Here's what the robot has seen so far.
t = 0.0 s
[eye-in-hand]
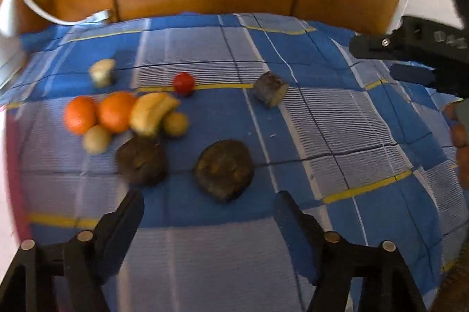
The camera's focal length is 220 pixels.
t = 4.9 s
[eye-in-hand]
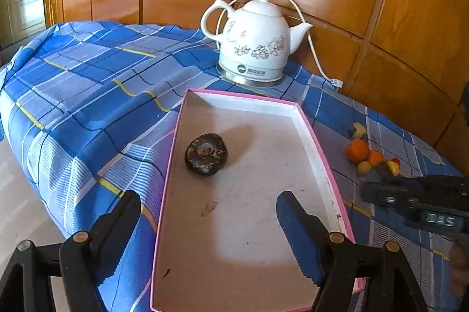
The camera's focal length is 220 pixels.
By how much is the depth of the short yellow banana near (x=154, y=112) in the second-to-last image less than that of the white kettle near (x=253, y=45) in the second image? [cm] 19.5 centimetres.
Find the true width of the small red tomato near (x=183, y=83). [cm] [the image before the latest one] ~2.5 centimetres.
